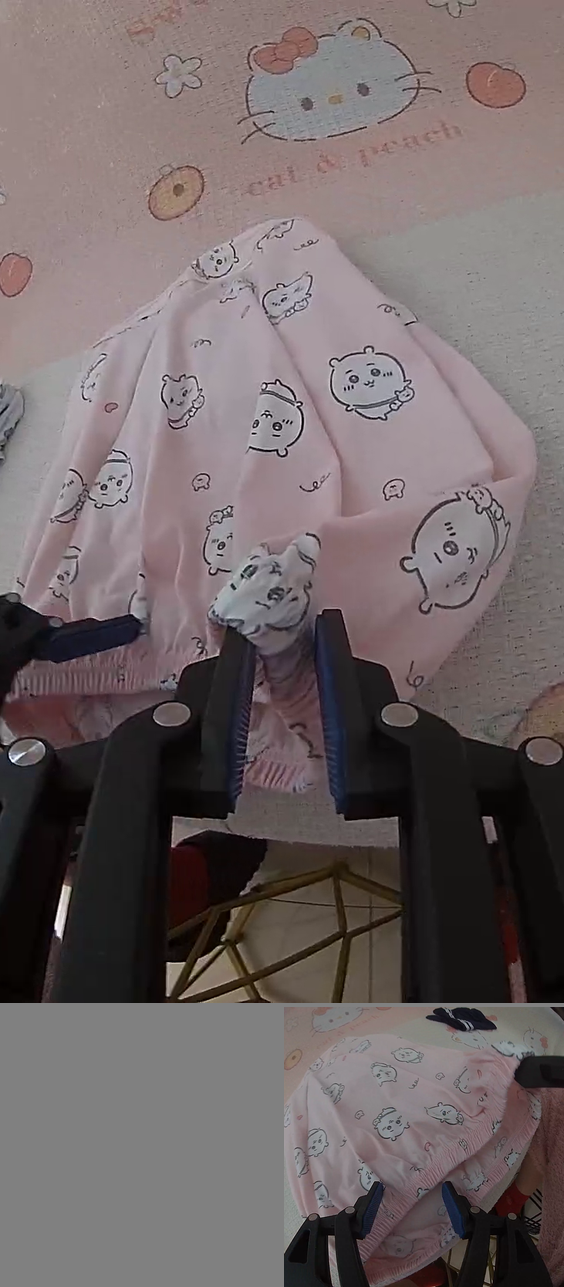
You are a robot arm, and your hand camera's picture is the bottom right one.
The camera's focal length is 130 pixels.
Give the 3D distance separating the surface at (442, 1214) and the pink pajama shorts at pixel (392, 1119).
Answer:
Roughly 10.8 cm in a straight line.
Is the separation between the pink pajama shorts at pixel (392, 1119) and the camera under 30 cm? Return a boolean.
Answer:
True
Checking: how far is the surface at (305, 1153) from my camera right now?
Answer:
Estimated at 12.4 cm.
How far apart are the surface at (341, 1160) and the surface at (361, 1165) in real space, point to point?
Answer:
I'd say 2.9 cm.
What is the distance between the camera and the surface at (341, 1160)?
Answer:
I'd say 12.2 cm.
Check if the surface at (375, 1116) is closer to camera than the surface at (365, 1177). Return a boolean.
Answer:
False
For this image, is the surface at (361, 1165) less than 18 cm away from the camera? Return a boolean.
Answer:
True
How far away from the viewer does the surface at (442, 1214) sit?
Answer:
It's 11.4 cm away.
